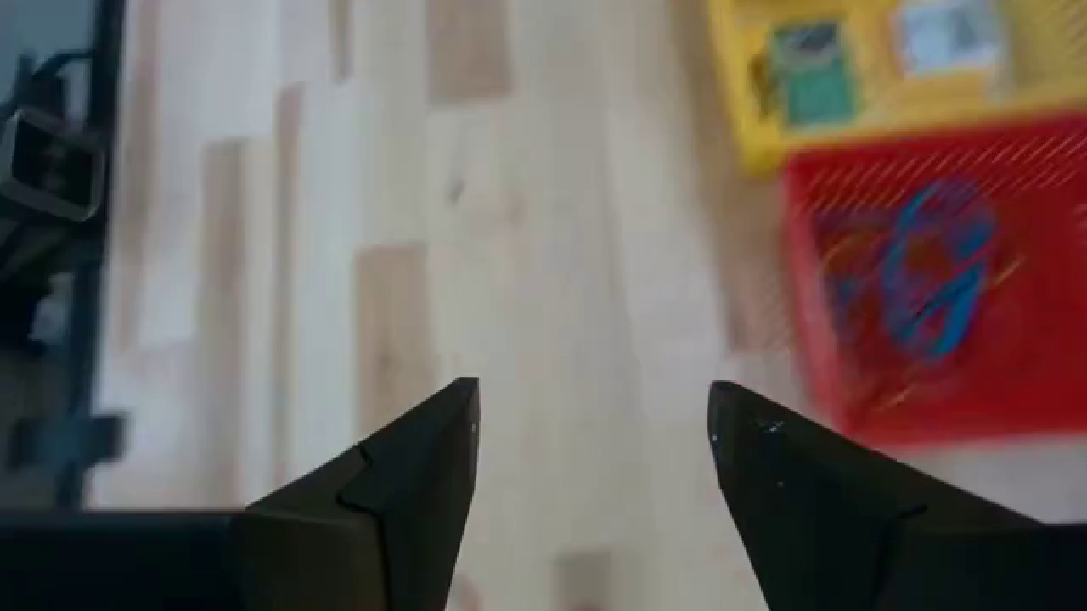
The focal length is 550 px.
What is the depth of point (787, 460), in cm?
7.7
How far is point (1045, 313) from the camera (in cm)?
23.5
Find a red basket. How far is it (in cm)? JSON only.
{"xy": [1006, 387], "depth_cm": 22.9}
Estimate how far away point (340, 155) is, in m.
0.294
